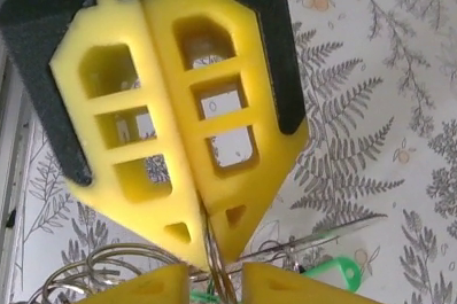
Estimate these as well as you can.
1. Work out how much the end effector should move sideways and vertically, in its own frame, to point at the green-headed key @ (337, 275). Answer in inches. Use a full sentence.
The in-plane displacement from the gripper axis to the green-headed key @ (337, 275) amounts to 3 in right and 5 in down.
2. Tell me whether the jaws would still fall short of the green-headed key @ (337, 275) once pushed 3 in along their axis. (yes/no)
Yes.
